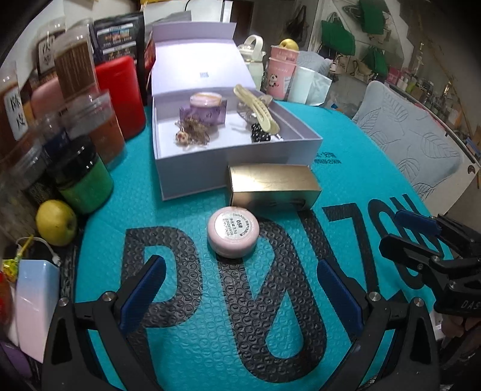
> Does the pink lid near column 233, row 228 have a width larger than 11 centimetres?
no
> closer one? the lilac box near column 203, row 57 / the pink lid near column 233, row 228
the pink lid
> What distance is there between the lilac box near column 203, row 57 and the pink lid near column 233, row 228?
16.0 inches
